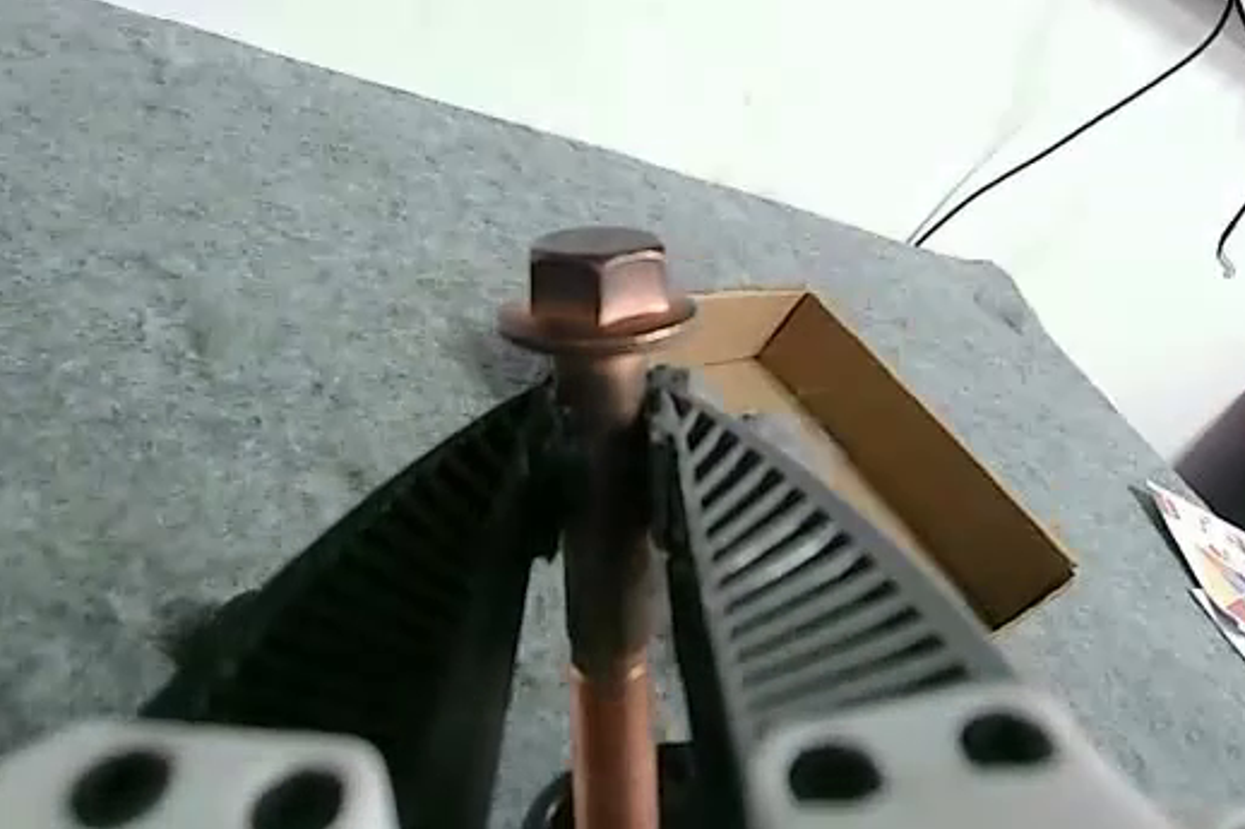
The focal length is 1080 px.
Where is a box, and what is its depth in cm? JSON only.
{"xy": [767, 349], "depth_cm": 48.0}
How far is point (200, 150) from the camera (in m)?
0.387
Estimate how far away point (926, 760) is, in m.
0.070
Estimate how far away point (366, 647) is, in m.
0.089
